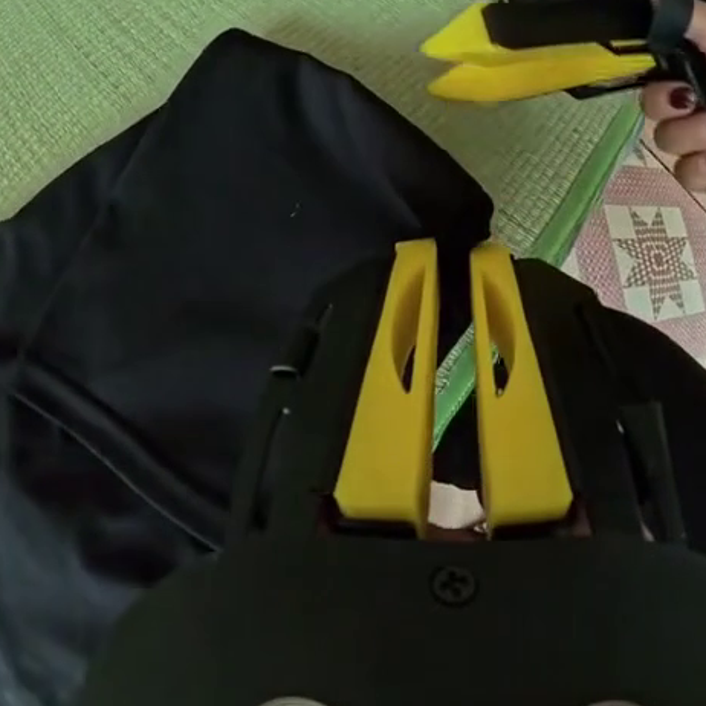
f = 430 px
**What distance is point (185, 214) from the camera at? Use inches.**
It's roughly 8.6 inches from the lens.

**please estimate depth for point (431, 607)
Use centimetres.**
It's roughly 5.2 centimetres from the lens.

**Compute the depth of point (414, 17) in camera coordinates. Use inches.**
About 10.3 inches from the camera.

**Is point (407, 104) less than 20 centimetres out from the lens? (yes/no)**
no

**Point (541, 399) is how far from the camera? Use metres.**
Depth: 0.076 metres.

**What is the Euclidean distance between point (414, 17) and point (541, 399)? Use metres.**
That's roughly 0.322 metres.

